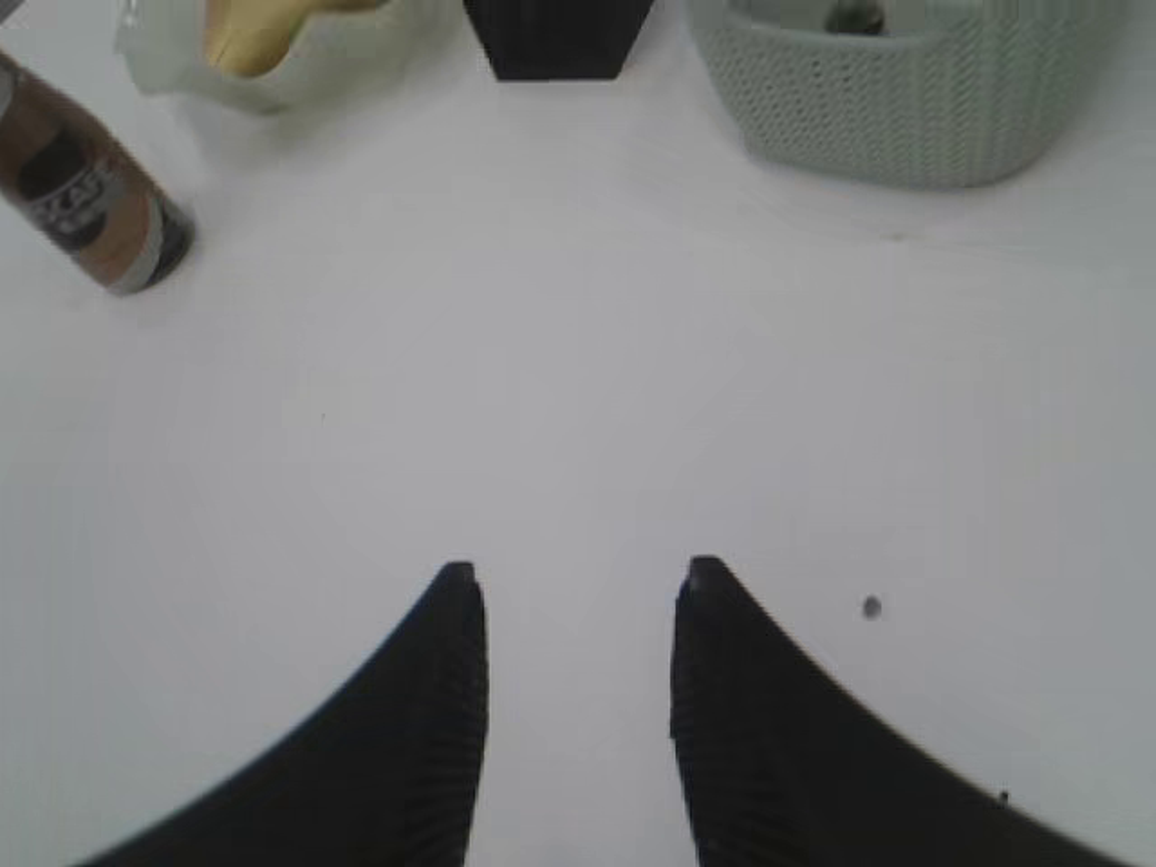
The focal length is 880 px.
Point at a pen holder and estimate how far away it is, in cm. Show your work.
Pixel: (535, 40)
Edge pixels: (481, 40), (634, 40)
Span in pixels = 634 - 481 = 153 px
True span ~ 7.7 cm
Depth = focal length * true span / span in pixels = 880 * 7.7 / 153 = 44.3 cm
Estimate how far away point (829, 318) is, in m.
0.326
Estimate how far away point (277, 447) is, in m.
0.381
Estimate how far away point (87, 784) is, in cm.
32.0
